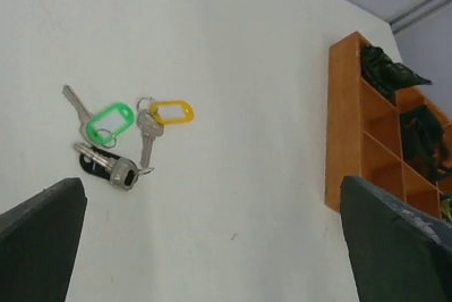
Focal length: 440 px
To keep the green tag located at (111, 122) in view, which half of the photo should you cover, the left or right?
Right

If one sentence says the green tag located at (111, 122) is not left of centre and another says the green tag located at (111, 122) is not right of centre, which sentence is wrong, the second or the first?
The first

